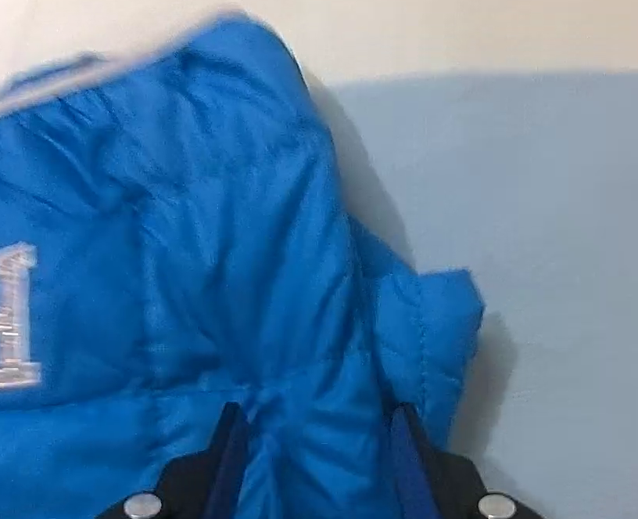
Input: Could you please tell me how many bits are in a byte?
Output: Eight bits.
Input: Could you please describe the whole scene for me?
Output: A bright blue, quilted fabric item with a pale emblem at the left lies on a light surface that is partly cream and partly grayish blue. Two dark gripper fingers with round silver fasteners reach in from the bottom edge. The fabric is wrinkled and casts soft shadows to its right.
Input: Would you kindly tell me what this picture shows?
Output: It shows a gripper's two dark fingers at a piece of puffy blue quilted fabric resting on a pale surface.
Input: At what distance from the camera does the spot at column 439, row 513 appear (centimetres)? A rough figure will do.
Output: 7 cm
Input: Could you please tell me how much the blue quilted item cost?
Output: I can't tell its price from the photo.
Input: Now determine: the point at column 591, row 257 or the spot at column 80, row 12, which is farther from the camera?
Output: the spot at column 80, row 12
